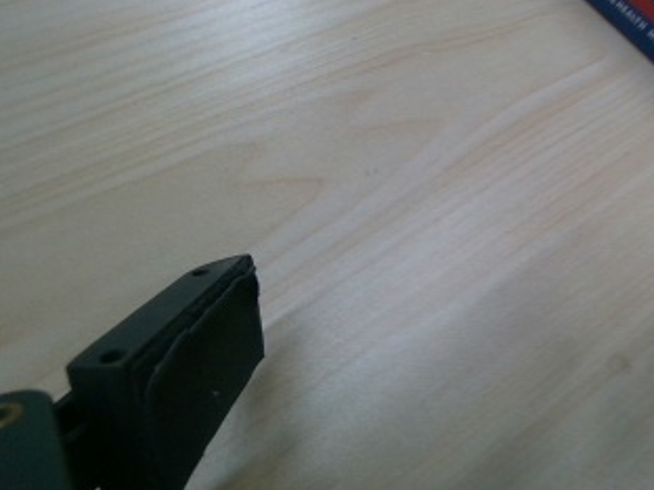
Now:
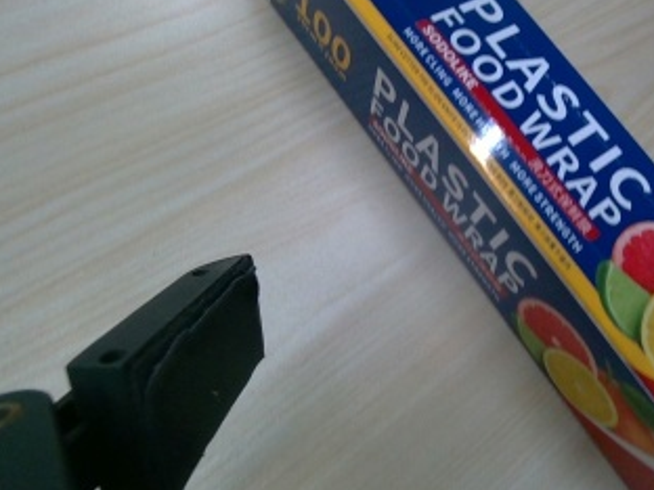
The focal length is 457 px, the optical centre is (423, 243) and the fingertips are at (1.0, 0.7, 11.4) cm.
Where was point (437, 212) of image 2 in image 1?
[637, 14]
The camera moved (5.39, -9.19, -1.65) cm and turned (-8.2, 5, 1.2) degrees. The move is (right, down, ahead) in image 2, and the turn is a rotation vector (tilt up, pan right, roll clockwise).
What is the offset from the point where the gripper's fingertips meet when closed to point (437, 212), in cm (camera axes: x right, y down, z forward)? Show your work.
Same point in image 1: (637, 14)
Lens distortion: small
With the camera's turn undone = (637, 14) rotated by (8.2, -5, -1.2) degrees = (601, -68)
Parallax in y = -68 - 212 = -280 px
Pixels from centre = -68 - 243 = -311 px
Depth = (focal length * move down - pixels from centre * move ahead) / parallax = (457 * (-9.19) - (-311) * (-1.65)) / (-280) = (-4199.83 - 513.15) / (-280) = -4712.98 / (-280) = 16.8 cm
Right of the camera = (x - centre x) * depth / focal length = (437 - 423) * 16.8 / 457 = 0.5 cm
Down from the camera = (y - centre y) * depth / focal length = (212 - 243) * 16.8 / 457 = -1.1 cm
From the fingertips = (right, down, depth) - fingertips = (0.5, -1.1, 16.8) - (1.0, 0.7, 11.4) = (-0.5, -1.8, 5.4) cm
Between the fingers? no
